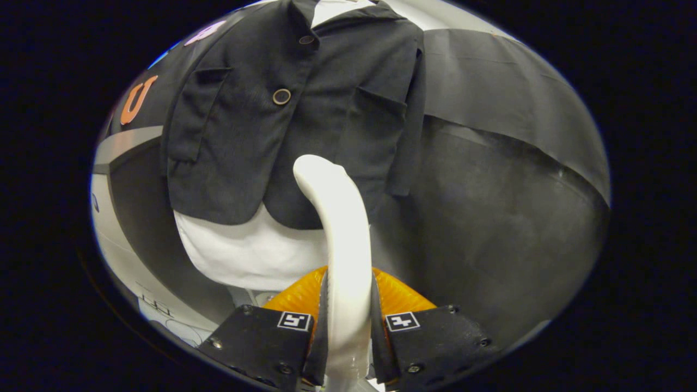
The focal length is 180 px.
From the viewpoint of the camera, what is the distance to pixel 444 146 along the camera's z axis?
1.380 feet

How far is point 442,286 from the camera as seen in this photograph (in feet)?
1.537

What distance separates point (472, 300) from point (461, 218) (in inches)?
13.00

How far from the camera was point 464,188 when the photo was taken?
0.396 metres

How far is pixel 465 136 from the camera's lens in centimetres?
35.6

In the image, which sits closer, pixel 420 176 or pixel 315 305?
pixel 315 305

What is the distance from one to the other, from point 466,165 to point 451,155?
5.6 centimetres

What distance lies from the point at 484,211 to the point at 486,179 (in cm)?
9.2

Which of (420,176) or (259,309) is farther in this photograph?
(420,176)

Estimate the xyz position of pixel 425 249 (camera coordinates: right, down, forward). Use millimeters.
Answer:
(237, 191, 527)

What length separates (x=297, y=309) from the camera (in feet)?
0.243

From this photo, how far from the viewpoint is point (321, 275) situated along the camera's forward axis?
0.121m

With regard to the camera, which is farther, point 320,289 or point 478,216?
point 478,216

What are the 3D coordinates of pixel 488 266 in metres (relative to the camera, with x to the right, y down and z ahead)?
(0.374, 0.215, 0.339)

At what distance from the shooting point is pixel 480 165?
1.125 ft

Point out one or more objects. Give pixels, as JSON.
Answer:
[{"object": "dark jacket", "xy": [293, 120]}, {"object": "pale grey strip", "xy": [128, 142]}, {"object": "garment steamer", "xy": [340, 239]}, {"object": "white shirt", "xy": [250, 253]}]

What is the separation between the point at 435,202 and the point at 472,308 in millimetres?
455

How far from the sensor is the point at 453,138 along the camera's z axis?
1.270 ft
